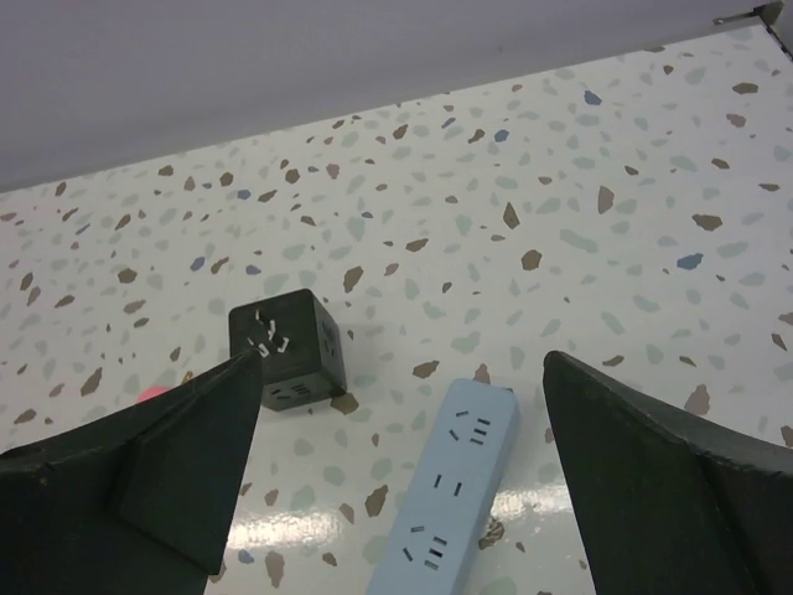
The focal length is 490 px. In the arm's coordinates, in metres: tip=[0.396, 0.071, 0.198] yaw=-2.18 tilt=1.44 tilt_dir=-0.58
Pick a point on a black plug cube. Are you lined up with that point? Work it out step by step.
Black plug cube: pixel (293, 334)
Where the gripper would land if lowered straight down: (461, 477)
Gap right in the image ≈ -0.098 m
Gap up in the image ≈ 0.086 m
Image right, in the arm's axes = (cos(yaw), sin(yaw)) = (cos(-2.18), sin(-2.18)) = (-0.572, -0.820)
Image up, in the arm's axes = (-sin(yaw), cos(yaw)) = (0.820, -0.572)
Move = gap right · image right + gap up · image up = -0.098 · (-0.572, -0.820) + 0.086 · (0.820, -0.572) = (0.127, 0.031) m
Goal = tip + move = (0.396, 0.071) + (0.127, 0.031) = (0.523, 0.102) m
Length of the move = √(0.127² + 0.031²) = 0.131 m
Lined up (within 0.02 m)? 0.131 ≥ 0.02, so no
